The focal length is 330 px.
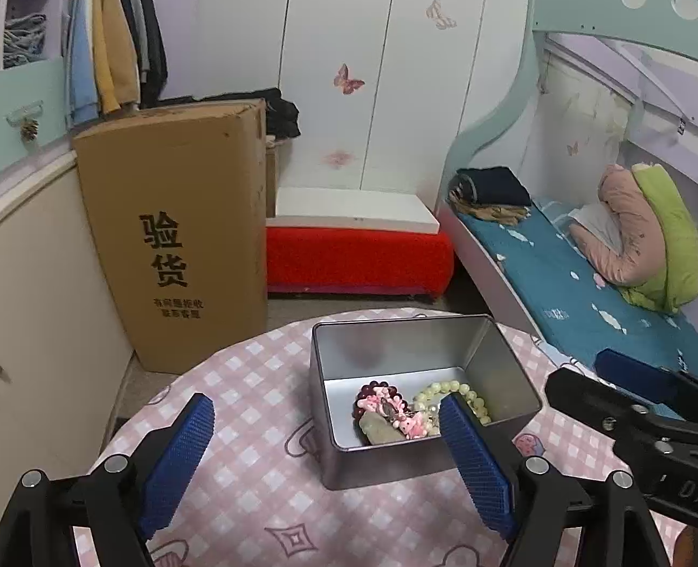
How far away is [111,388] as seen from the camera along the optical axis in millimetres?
811

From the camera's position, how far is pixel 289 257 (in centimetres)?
123.1

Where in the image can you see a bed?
(598, 282)

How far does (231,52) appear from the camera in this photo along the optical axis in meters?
1.03

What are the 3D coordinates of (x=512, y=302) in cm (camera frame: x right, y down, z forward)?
(52.3, 5.3, 97.2)

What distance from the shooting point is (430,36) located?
3.571ft

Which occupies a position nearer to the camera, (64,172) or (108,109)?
(64,172)

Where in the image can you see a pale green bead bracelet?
[468,393]

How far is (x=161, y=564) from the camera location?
0.12 meters

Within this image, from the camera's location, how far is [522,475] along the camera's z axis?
0.07 metres

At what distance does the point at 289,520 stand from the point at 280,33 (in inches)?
57.07

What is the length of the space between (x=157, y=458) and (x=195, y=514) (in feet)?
0.48

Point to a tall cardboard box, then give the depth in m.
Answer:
(177, 228), 0.723 m

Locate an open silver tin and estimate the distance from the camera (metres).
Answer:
[506,374], 0.225 metres

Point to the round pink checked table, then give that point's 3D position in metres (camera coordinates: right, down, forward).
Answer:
[247,541], at (-0.061, 0.158, 0.153)

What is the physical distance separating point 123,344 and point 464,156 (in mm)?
1591

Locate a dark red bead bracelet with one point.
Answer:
(368,393)

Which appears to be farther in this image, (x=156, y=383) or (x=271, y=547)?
(x=156, y=383)

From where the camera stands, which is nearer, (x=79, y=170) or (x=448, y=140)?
(x=79, y=170)

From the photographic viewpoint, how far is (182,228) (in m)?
0.72

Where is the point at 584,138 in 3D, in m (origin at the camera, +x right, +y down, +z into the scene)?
(1.303, -0.825, 1.371)

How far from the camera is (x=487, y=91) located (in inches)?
49.14

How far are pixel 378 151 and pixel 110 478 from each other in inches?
59.22
